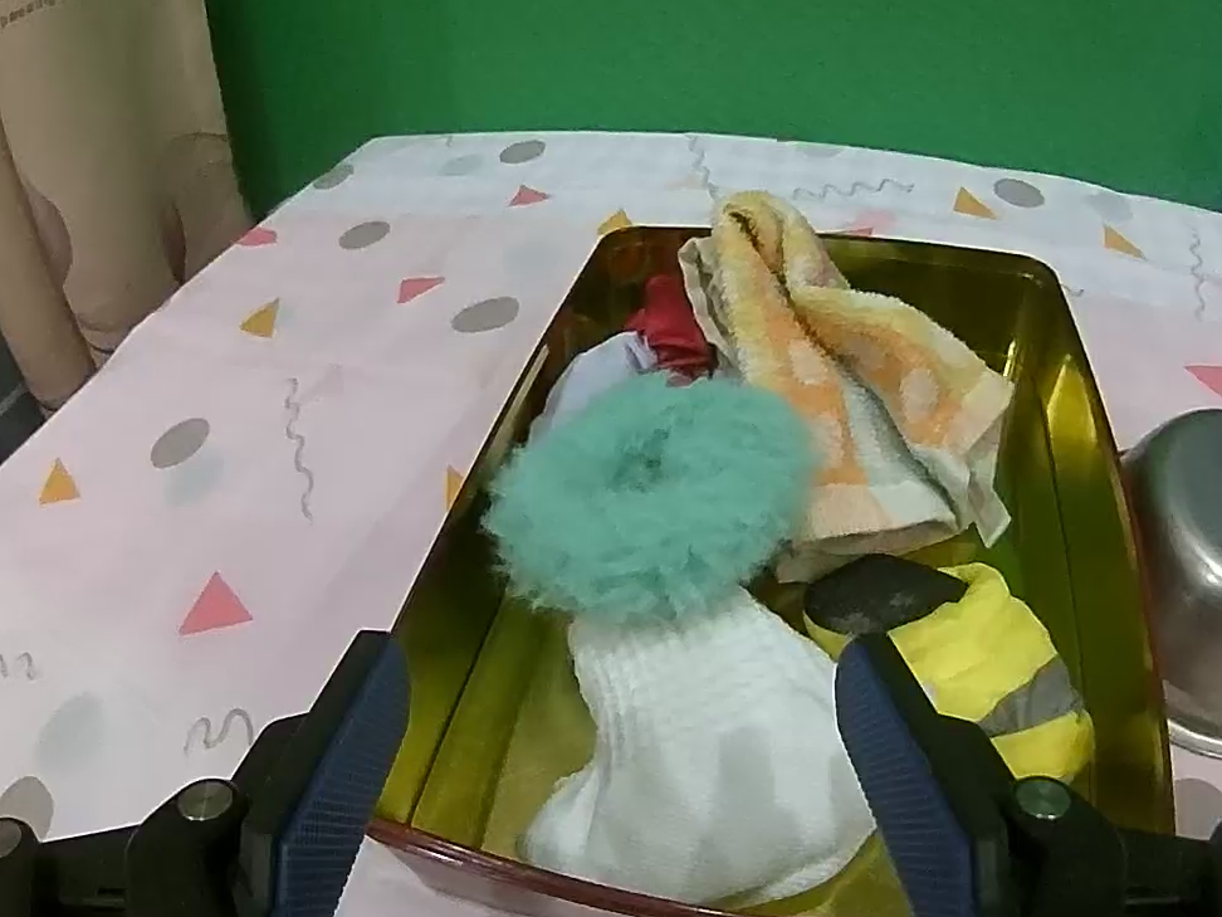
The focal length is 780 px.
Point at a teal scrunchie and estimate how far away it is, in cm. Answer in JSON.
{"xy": [650, 505], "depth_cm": 17.6}
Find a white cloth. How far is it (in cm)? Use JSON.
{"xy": [721, 784], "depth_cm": 14.8}
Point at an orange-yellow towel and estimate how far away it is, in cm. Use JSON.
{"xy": [902, 409], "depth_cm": 21.7}
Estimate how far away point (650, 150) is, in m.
0.468
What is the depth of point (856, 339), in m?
0.223
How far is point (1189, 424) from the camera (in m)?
0.200
